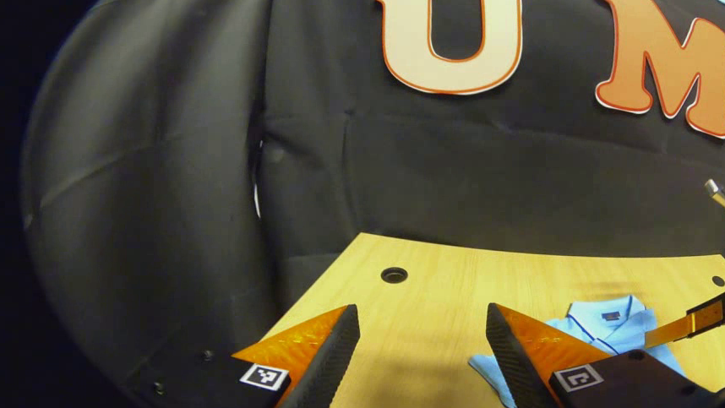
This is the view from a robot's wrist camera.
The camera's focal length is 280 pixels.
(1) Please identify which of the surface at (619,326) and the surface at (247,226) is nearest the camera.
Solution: surface at (619,326)
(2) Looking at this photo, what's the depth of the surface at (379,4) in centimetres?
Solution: 43.1
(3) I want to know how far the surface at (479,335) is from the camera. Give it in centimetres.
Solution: 35.1
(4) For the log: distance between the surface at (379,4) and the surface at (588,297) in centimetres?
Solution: 79.9
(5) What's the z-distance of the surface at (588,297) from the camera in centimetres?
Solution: 33.8
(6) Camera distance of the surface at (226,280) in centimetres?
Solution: 52.4
